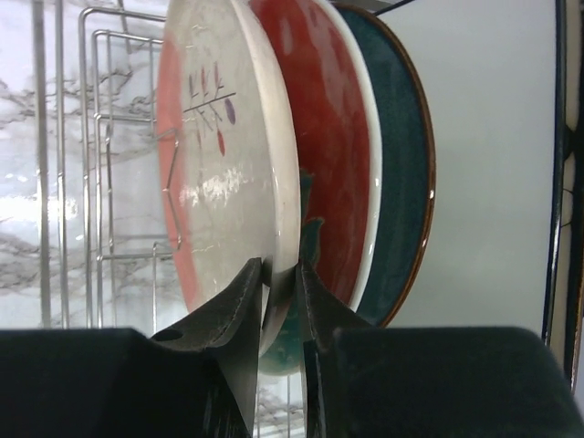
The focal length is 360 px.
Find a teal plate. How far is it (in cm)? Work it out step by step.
Location: (408, 177)
Edge pixels: (381, 22), (400, 305)
Size in pixels = sqrt((400 - 381)**2 + (305 - 22)**2) = 284 px
True size ~ 12.9 cm
Depth = focal length * true size / size in pixels = 360 * 12.9 / 284 = 16.4 cm
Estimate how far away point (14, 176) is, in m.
0.273
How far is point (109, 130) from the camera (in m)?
0.295
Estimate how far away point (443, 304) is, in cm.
21.0
